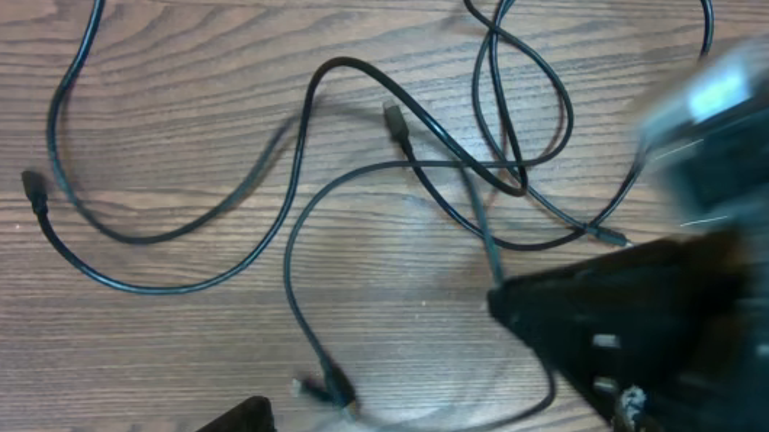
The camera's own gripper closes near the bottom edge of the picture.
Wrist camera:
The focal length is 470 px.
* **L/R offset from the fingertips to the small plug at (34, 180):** left 27.5 centimetres
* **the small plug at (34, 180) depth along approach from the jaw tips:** 22.9 centimetres
